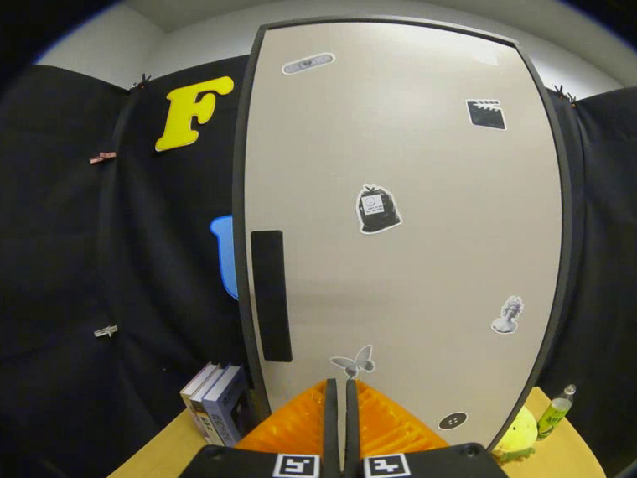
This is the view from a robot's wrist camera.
> Say how far the shoe cabinet door @ (422, 226) is from the yellow round toy @ (519, 435). Measure in millimetres.
Somewhere around 571 mm.
> What distance separates pixel (301, 134) from the camera (millimetres)?
About 278 mm.
> distance camera the shoe cabinet door @ (422, 226)
Measure in millimetres.
That's 253 mm.
